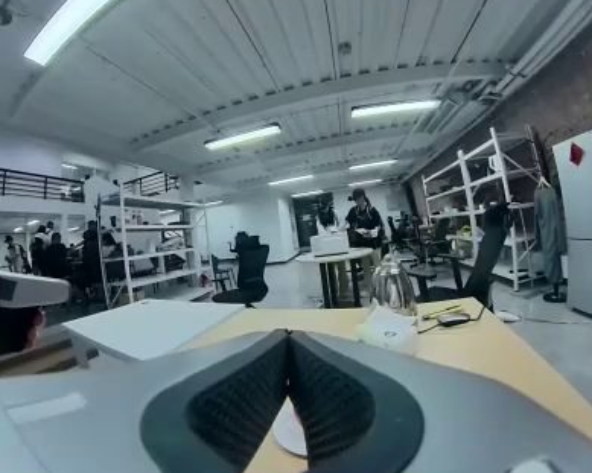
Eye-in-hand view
(1) At what distance from the camera does the point at [416, 178] appear?
A: 8.2 m B: 4.5 m
Solution: B
(2) Need depth of the point at [373, 195] from the camera.
A: 5.1 m B: 2.5 m
Solution: A
(3) What is the depth value of the point at [326, 186]?
A: 5.2 m B: 2.5 m
Solution: A
(4) Camera distance of the point at [133, 312]?
A: 0.2 m B: 1.1 m C: 0.5 m
Solution: B
(5) Distance of the point at [218, 128] from the lens?
A: 6.1 m B: 2.9 m
Solution: B
(6) Not the pixel distance, the real one: how far is the point at [373, 195] from the point at [326, 186]?
A: 0.6 m B: 1.1 m
Solution: B
(7) What's the depth to the point at [305, 139]?
A: 8.3 m B: 4.2 m
Solution: B
